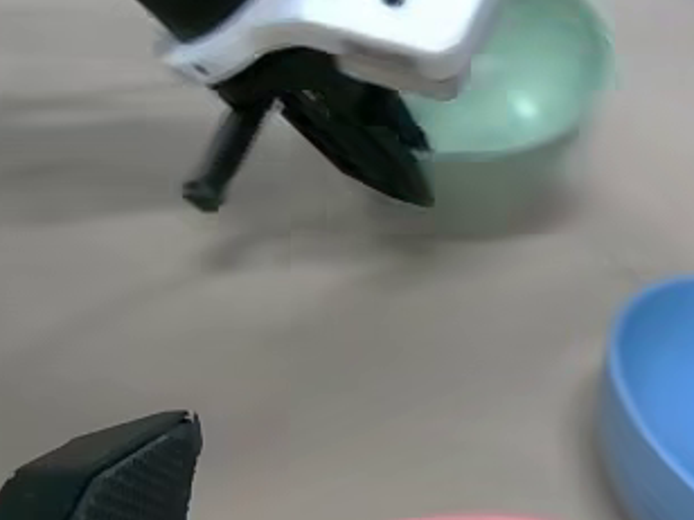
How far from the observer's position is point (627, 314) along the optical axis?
269mm

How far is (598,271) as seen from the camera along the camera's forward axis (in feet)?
1.26

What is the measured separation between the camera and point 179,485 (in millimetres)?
95

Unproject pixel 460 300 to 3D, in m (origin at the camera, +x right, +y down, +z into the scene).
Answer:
(0.045, 0.016, 0.347)

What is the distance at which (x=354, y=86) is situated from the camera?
31.1 centimetres

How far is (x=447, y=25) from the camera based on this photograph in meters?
0.27

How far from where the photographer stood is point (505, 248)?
0.38m

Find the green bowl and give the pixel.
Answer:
[530,48]

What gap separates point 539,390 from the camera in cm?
31.2

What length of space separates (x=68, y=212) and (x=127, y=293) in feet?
0.17

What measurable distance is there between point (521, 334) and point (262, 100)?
0.13 m

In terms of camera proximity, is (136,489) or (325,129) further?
(325,129)

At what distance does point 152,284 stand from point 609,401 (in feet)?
0.54

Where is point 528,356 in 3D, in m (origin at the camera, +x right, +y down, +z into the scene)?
(0.068, 0.036, 0.325)

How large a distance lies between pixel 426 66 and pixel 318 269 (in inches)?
4.04

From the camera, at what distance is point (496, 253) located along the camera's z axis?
37.9 cm
